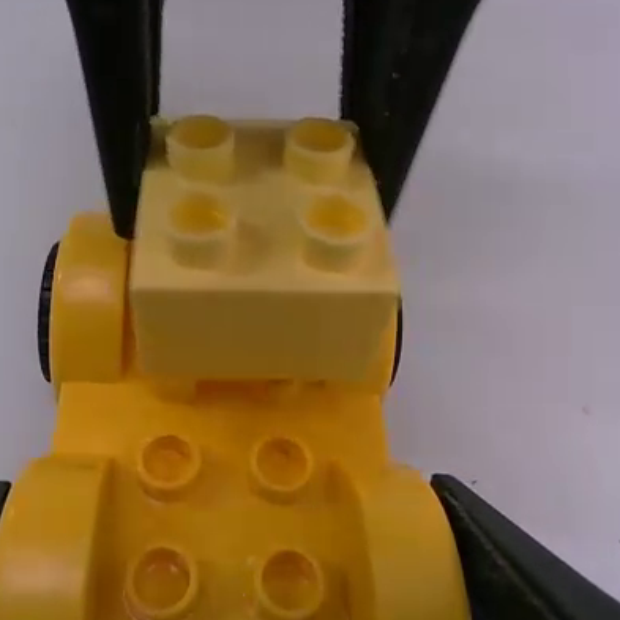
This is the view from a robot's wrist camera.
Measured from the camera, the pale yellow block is 76 millimetres away.
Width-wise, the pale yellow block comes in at 33 millimetres.
